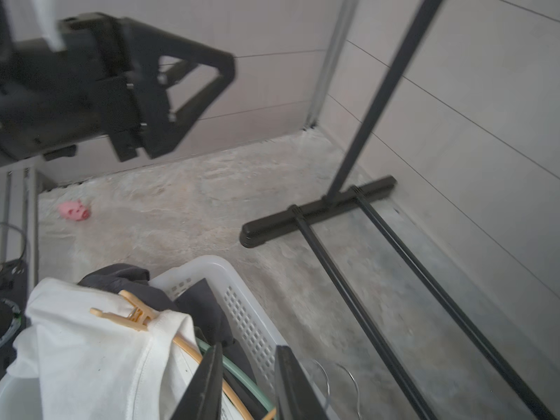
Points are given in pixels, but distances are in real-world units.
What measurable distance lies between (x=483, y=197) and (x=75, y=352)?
2.027ft

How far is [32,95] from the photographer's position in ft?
0.38

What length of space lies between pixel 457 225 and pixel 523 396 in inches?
10.09

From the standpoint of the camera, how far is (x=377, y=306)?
439 mm

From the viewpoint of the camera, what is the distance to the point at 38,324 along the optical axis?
192 mm

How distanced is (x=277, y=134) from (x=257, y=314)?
0.58 m

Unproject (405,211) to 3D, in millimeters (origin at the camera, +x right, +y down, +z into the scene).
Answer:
(280, 6, 585)

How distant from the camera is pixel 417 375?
1.257ft

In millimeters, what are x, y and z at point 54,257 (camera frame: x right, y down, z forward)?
(-393, 76, 356)

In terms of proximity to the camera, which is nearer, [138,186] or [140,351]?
[140,351]

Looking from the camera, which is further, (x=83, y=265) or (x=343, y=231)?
(x=343, y=231)

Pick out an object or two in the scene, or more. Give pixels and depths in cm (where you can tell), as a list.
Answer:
- green hanger (238, 374)
- white t-shirt (86, 356): 18.8 cm
- white laundry basket (212, 268): 30.1 cm
- yellow hanger (187, 345)

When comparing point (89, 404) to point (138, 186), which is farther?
point (138, 186)

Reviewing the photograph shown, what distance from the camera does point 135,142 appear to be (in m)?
0.15

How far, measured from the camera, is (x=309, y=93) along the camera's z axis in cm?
70.5

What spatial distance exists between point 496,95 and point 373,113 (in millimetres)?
207

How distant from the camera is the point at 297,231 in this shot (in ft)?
1.63

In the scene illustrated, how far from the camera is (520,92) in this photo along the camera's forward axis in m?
0.40
